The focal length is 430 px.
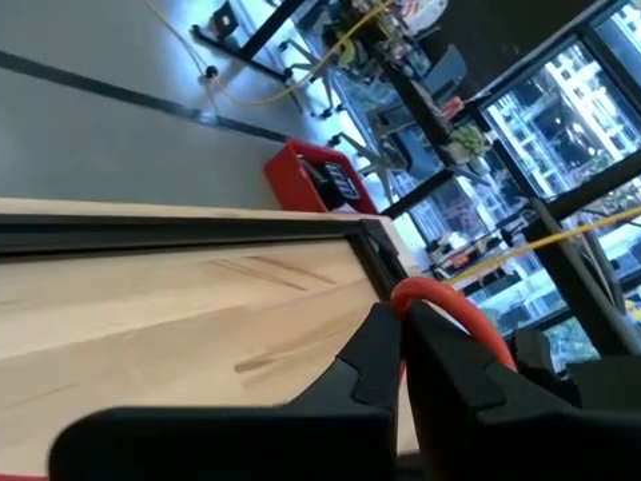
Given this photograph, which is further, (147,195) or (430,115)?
(430,115)

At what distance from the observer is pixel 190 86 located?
6.802 ft

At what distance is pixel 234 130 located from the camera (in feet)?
7.051

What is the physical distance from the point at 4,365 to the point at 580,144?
3369 millimetres

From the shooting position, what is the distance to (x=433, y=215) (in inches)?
130.43

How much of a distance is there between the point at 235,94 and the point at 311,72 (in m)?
0.963

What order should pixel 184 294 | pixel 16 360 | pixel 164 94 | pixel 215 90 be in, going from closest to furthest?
pixel 16 360
pixel 184 294
pixel 164 94
pixel 215 90

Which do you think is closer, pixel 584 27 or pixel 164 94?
pixel 164 94

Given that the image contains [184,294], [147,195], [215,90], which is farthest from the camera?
[215,90]

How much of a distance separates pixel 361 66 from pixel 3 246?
305.0cm

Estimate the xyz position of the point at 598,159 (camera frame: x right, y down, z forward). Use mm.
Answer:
(1905, -553, 2818)

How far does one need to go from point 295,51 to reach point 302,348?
3.309 meters

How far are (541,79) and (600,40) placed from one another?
411 mm

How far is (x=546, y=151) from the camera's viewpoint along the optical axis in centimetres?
296.9

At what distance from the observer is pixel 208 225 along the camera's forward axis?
14.44 inches

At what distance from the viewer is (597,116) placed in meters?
2.803

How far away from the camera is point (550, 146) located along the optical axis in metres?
2.954

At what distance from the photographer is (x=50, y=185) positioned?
125.5 centimetres

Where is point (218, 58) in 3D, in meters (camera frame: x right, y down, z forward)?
(-0.562, -1.010, 2.444)

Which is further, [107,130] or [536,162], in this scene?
[536,162]

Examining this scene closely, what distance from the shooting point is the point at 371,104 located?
9.789ft

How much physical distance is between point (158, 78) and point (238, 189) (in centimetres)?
59.1

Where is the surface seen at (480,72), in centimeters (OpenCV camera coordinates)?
(111.4, -116.9, 294.4)
